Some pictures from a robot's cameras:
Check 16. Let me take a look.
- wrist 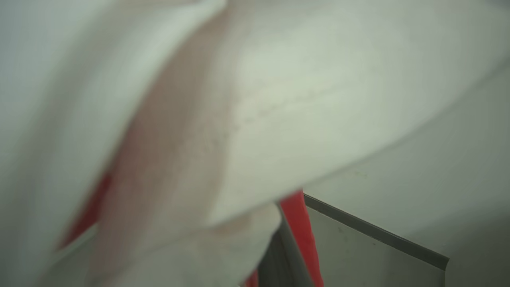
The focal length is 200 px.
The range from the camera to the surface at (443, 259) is 46.7 centimeters.
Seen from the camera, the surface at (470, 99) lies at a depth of 31.2 centimeters.
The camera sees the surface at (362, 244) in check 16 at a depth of 56.6 centimeters.
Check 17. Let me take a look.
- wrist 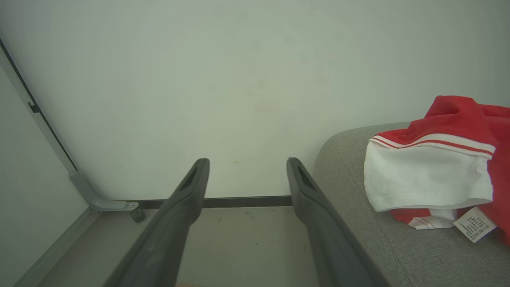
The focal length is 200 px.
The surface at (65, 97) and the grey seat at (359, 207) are 86.9 centimeters apart.
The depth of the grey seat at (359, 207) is 30.5 centimeters.
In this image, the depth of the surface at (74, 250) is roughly 68.4 centimeters.
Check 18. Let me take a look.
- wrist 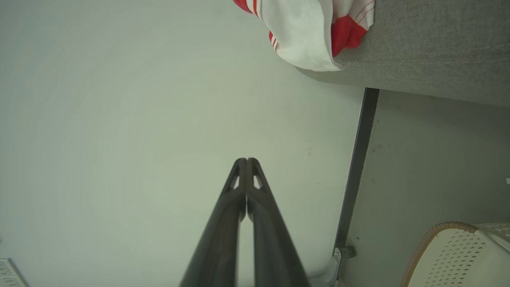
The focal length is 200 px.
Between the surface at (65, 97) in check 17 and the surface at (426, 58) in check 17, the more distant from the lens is the surface at (65, 97) in check 17.
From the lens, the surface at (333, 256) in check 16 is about 54.9 centimeters away.
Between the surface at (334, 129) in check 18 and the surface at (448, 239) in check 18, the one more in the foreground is the surface at (448, 239) in check 18.
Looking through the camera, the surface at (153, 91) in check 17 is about 56.0 centimeters away.
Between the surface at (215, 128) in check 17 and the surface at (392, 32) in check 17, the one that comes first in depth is the surface at (392, 32) in check 17.
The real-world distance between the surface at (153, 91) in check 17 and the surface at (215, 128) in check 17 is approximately 20.3 centimeters.
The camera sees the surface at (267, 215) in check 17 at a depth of 70.8 centimeters.
